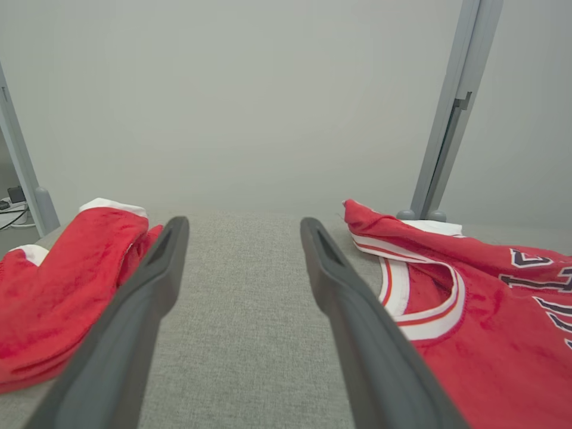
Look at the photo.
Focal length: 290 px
Estimate how far the garment @ (497, 334) lies from point (446, 152) in the physical scene. Answer in millimetres. No need to be exact.
505

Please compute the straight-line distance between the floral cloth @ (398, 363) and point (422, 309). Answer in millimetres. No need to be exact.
no floral cloth in this image

Is point (404, 143) out past 500 mm from the camera?
yes

